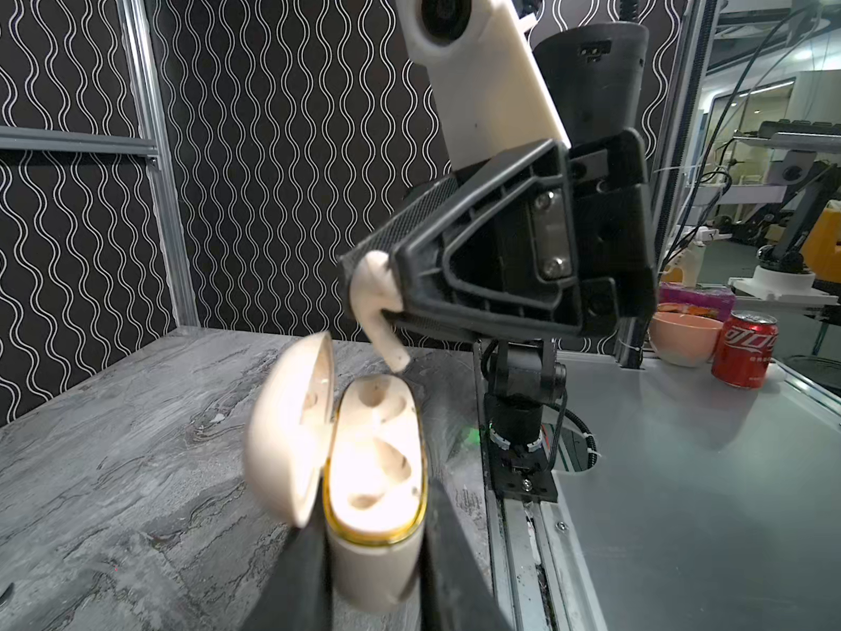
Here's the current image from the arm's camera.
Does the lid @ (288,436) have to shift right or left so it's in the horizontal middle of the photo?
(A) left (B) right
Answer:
B
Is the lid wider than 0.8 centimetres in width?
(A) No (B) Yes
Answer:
B
